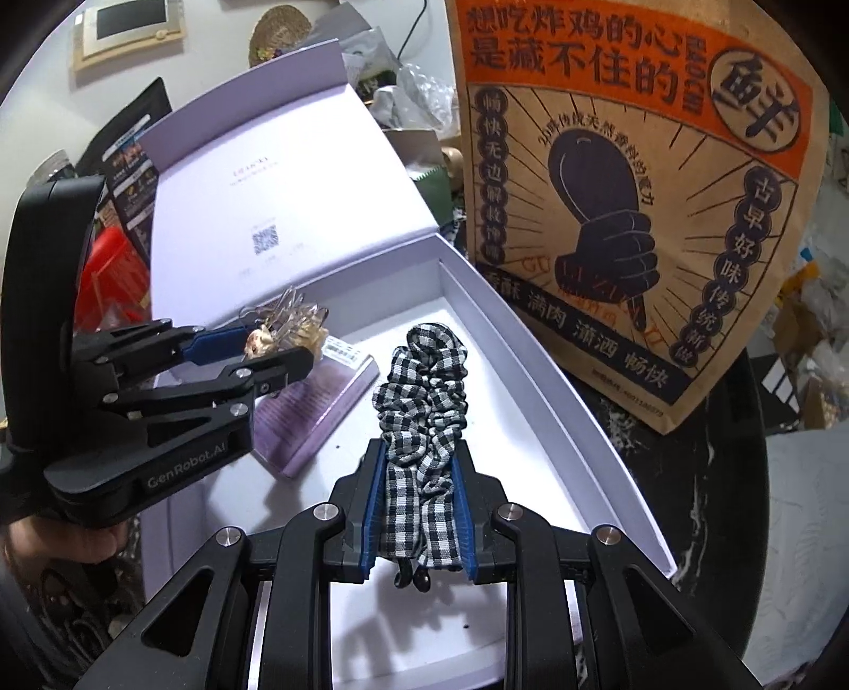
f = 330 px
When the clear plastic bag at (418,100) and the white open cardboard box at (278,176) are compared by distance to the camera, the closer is the white open cardboard box.
